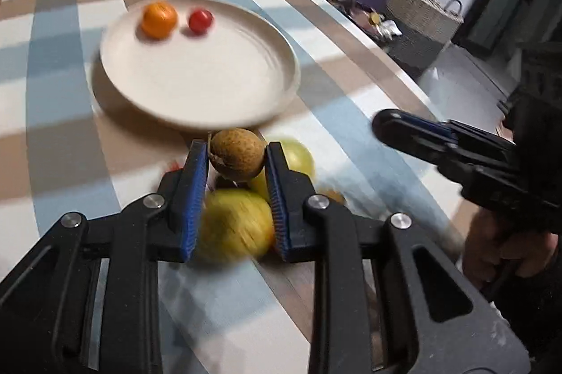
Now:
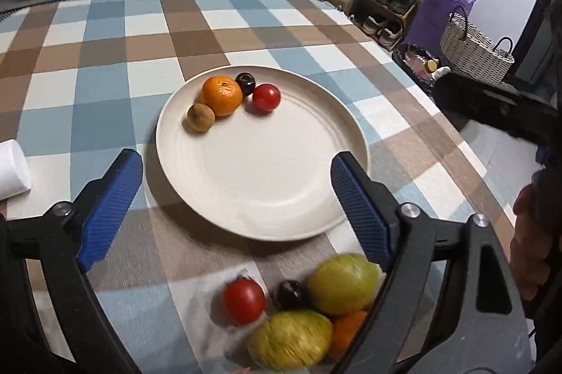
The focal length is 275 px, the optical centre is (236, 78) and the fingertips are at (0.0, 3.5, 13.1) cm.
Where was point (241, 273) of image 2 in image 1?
[175, 163]
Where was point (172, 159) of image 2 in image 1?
[117, 70]
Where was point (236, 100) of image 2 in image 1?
[174, 21]
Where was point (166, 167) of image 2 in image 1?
[112, 76]
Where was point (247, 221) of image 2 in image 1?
[184, 117]
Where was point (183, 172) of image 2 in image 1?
[127, 79]
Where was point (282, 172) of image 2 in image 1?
[217, 79]
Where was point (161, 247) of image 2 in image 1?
[105, 146]
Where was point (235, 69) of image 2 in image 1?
[174, 1]
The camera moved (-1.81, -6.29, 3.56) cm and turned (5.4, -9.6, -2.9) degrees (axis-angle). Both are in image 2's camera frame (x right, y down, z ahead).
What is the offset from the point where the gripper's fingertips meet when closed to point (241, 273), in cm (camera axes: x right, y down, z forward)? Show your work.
Match in image 1: (175, 163)
Lens distortion: too large to triangulate
Depth ≈ 17.9 cm
Right of the camera ≈ 0.4 cm
Down from the camera ≈ 15.6 cm
Offset = (right, down, depth) - fingertips = (0.4, 15.6, 17.9) - (0.0, 3.5, 13.1) = (0.4, 12.1, 4.8) cm
Between the fingers? no
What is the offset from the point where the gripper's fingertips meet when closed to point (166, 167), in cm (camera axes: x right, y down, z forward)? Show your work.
Match in image 1: (112, 76)
Lens distortion: too large to triangulate
Depth ≈ 21.9 cm
Right of the camera ≈ -5.9 cm
Down from the camera ≈ 7.6 cm
Offset = (right, down, depth) - fingertips = (-5.9, 7.6, 21.9) - (0.0, 3.5, 13.1) = (-5.9, 4.1, 8.8) cm
Between the fingers? no
